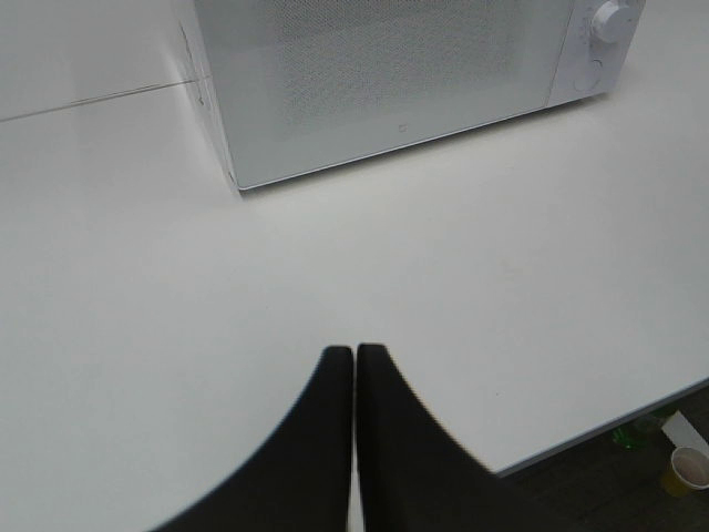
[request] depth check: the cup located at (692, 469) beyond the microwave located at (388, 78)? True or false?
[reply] True
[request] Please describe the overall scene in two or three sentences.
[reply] A smooth white surface fills most of the view, with the lower part of a pale appliance resembling a microwave standing at the far side. Dark gripper fingers extend into the frame from the bottom edge. Beyond the edge of the surface at the lower right, a cup and a few other items are visible against a dark floor.
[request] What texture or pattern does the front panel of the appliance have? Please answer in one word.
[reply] Perforated
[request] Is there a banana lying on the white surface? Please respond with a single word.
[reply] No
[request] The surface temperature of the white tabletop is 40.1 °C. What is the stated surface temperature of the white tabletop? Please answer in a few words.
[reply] 40.1 °C
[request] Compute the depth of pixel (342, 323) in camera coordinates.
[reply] 432 millimetres
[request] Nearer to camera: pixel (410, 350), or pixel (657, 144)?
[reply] Pixel (410, 350)
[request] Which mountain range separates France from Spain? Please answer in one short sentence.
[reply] The Pyrenees separate France from Spain.
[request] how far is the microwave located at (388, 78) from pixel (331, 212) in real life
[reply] 133 millimetres
